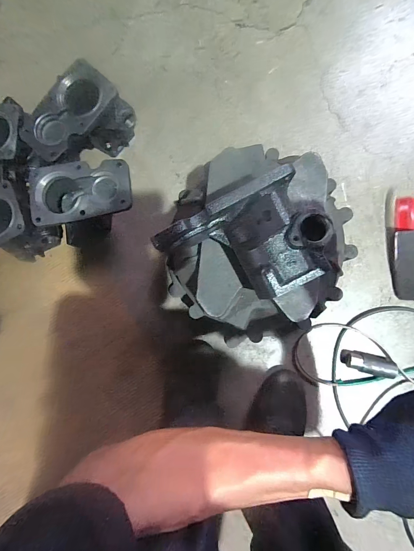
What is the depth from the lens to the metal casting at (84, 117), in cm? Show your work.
Edges: (115, 86), (42, 159)
Real size across the view ≈ 21.6 cm
Size in the image = sqrt((115 - 42)^2 + (159 - 86)^2) = 103 px
Focal length ≈ 280 px
Distance = focal length * real size / size in the image = 280 * 21.6 / 103 = 58.7 cm
